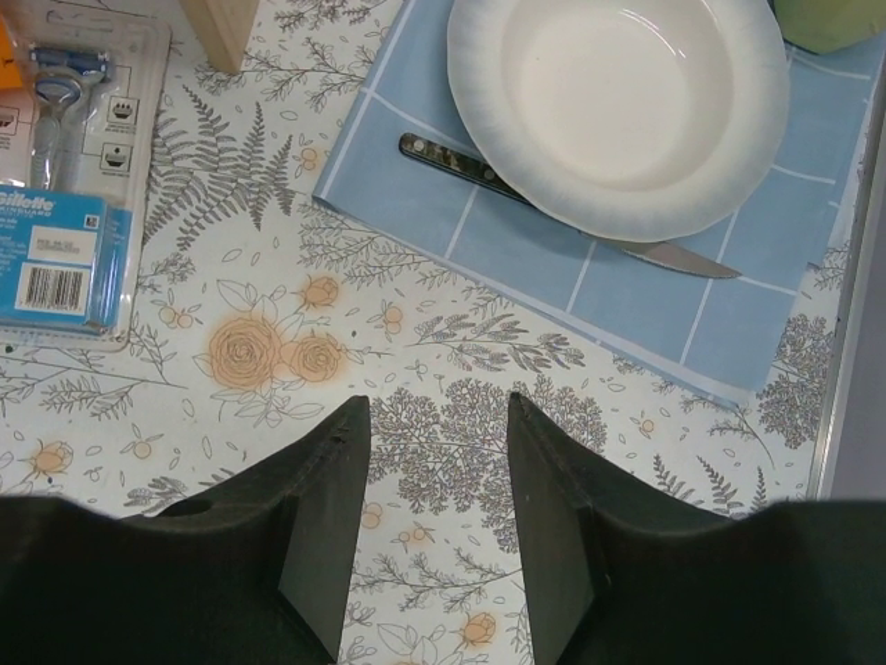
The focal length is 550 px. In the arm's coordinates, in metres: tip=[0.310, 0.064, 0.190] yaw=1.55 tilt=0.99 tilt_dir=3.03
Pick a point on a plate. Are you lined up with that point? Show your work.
Plate: pixel (631, 117)
Where the gripper would land if lowered straight down: (403, 402)
Gap right in the image ≈ 0.142 m
Gap up in the image ≈ 0.181 m
Image right, in the arm's axes = (cos(yaw), sin(yaw)) = (cos(1.55), sin(1.55)) = (0.021, 1.000)
Image up, in the arm's axes = (-sin(yaw), cos(yaw)) = (-1.000, 0.021)
Move = gap right * image right + gap up * image up = 0.142 * (0.021, 1.000) + 0.181 * (-1.000, 0.021) = (-0.178, 0.146) m
New position = tip + move = (0.310, 0.064) + (-0.178, 0.146) = (0.132, 0.210) m
Length of the move = sqrt((-0.178)^2 + 0.146^2) = 0.230 m
Lined up (within 0.02 m)? 0.230 >= 0.02, so no
